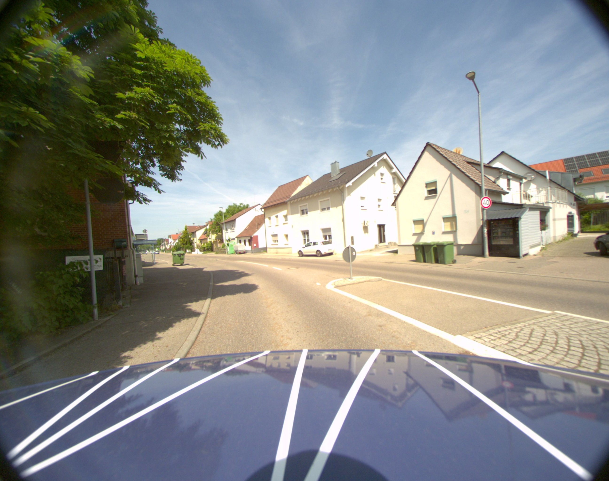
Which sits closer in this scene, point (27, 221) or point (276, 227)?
point (27, 221)

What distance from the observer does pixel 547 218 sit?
1345 cm

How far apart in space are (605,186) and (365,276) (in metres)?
43.2

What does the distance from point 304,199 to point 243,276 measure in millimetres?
13300

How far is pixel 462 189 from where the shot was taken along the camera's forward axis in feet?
40.0

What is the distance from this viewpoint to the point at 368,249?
66.5ft

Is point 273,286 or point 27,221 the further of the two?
point 273,286

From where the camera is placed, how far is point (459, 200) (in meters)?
12.3

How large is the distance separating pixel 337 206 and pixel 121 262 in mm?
15548

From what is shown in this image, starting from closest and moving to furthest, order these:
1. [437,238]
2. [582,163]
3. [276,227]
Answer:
[437,238]
[276,227]
[582,163]

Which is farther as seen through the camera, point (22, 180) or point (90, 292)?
point (90, 292)

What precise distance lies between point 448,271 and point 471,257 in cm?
368

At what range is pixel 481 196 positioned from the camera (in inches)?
453

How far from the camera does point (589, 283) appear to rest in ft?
19.5

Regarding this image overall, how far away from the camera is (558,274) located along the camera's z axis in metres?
7.30

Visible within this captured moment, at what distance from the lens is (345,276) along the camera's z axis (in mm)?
9667

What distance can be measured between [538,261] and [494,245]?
5.55ft

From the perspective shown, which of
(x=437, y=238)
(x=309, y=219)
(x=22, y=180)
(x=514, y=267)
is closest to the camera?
(x=22, y=180)

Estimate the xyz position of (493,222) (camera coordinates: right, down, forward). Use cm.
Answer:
(963, -104, 1096)

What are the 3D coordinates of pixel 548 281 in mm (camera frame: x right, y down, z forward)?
(7532, 1187, 6622)

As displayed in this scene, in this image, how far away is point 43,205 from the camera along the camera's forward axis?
12.2ft

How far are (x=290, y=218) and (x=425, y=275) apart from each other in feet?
59.9

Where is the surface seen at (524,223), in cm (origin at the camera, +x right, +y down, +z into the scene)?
(1001, -88, 978)
